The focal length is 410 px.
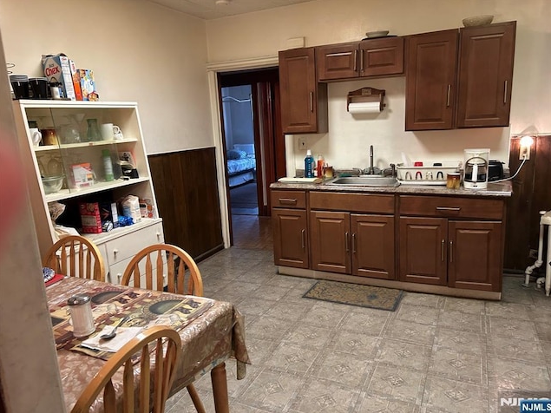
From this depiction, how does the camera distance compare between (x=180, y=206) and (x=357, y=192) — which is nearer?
(x=357, y=192)

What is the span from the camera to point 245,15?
13.9 feet

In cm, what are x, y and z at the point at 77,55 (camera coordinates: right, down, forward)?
(-149, -114, 305)

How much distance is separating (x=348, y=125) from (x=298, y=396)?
2622mm

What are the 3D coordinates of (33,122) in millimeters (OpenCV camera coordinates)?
(-1561, -540, 2612)

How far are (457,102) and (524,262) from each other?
5.00 feet

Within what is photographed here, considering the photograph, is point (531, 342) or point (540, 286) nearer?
point (531, 342)

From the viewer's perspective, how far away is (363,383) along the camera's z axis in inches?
89.1

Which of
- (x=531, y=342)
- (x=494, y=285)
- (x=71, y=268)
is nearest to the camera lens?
(x=71, y=268)

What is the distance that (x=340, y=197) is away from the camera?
11.4ft

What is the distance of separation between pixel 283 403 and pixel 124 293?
103 cm

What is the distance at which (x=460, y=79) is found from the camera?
126 inches

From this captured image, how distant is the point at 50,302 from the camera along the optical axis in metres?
1.76

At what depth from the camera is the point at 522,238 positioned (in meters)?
3.51

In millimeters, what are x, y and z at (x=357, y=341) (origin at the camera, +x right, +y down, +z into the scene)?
(548, 897, 2696)

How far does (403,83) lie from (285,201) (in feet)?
4.94

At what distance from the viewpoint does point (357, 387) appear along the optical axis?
2237 millimetres

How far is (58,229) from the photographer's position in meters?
2.66

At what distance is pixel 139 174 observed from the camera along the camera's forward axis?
3.31 meters

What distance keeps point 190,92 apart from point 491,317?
3.43 meters

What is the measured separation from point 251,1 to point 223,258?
2.65 metres

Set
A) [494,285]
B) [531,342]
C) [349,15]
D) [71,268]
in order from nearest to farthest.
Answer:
[71,268] < [531,342] < [494,285] < [349,15]

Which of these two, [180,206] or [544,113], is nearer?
[544,113]
